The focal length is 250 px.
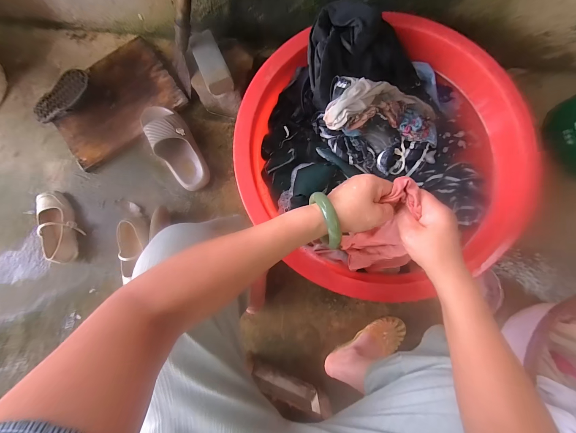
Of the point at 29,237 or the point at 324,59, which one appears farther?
the point at 29,237

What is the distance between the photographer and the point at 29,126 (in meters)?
0.748

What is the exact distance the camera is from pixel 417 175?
61.7 cm

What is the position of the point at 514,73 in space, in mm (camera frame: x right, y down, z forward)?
(667, -421, 723)

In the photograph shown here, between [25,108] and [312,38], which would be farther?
[25,108]

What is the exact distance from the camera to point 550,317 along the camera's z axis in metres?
0.519

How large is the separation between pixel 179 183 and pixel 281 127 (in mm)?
334

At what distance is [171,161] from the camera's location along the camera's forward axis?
691 mm

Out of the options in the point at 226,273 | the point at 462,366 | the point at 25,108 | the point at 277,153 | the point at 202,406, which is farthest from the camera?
the point at 25,108

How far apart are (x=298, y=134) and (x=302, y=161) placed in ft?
0.247

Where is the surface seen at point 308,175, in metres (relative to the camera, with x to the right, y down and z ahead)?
(0.049, -0.100, 0.600)

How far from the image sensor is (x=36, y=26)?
2.556ft

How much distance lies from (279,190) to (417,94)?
1.451 feet

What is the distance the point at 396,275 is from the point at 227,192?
0.496m

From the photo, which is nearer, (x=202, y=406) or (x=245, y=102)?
(x=202, y=406)

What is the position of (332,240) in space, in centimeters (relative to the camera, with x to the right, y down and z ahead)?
(5.0, 2.7, 27.6)

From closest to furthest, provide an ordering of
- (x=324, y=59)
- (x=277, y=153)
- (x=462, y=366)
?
1. (x=462, y=366)
2. (x=324, y=59)
3. (x=277, y=153)

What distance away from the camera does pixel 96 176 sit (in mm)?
721

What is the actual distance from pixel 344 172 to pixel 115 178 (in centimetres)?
65.4

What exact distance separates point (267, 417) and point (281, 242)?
24.9 centimetres

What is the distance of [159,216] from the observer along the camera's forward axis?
0.631 meters

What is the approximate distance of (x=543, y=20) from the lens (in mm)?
609

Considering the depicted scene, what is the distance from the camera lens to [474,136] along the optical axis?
0.626 meters
